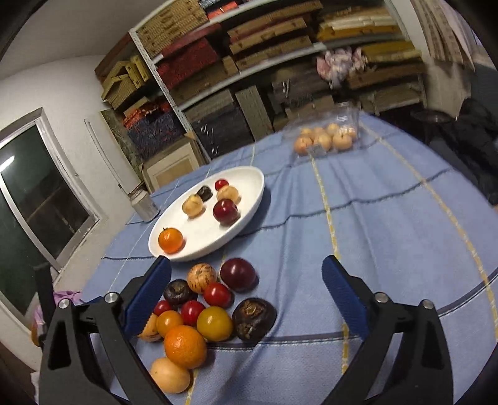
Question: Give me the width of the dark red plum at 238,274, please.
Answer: 4.1 cm.

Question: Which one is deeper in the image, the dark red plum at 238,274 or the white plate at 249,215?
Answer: The white plate.

